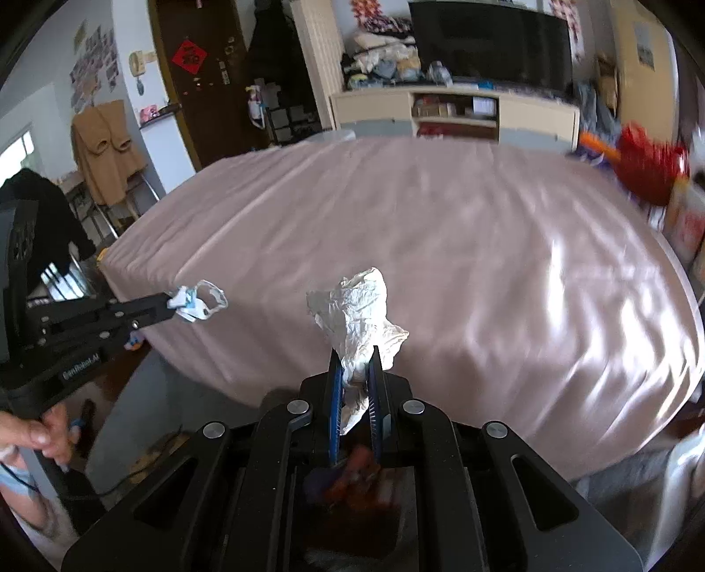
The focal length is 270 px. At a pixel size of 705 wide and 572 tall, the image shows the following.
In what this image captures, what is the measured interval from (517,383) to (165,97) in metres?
2.093

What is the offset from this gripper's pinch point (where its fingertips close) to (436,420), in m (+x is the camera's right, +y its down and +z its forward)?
(0.023, 0.000, -0.062)

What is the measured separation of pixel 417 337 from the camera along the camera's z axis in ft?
0.558

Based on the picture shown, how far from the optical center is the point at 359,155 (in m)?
0.458

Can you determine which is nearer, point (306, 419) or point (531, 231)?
point (306, 419)

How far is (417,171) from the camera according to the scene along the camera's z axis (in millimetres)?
367

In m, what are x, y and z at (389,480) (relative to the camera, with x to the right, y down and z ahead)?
(0.061, 0.310, 0.362)

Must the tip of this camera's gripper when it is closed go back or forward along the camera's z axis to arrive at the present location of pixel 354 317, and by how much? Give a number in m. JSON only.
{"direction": "back", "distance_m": 0.020}

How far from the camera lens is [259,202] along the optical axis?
0.372 meters

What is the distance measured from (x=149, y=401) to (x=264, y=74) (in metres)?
2.283

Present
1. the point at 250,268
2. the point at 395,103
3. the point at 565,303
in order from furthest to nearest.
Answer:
the point at 395,103 > the point at 250,268 > the point at 565,303

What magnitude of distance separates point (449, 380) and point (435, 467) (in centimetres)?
12.9

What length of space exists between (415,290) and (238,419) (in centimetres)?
49.3

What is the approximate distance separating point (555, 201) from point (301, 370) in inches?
14.35

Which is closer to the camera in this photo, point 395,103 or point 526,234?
point 526,234

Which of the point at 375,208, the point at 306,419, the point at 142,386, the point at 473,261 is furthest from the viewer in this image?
the point at 142,386

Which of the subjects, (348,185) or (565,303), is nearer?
(565,303)

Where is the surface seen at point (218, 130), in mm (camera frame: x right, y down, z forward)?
(-1129, -1361, 1811)

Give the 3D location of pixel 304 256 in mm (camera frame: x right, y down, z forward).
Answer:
(-45, -32, 254)

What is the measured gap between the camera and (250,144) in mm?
2122

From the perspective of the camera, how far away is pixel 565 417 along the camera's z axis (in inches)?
5.75

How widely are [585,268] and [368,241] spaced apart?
0.697 ft

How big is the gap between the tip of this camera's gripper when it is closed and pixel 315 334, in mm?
73

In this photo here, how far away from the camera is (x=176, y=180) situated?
57.05 inches

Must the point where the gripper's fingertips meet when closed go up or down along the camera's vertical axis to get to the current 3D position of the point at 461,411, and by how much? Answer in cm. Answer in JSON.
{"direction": "down", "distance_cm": 6.0}

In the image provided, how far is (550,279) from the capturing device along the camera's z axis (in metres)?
0.179

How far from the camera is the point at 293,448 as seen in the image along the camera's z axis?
0.064m
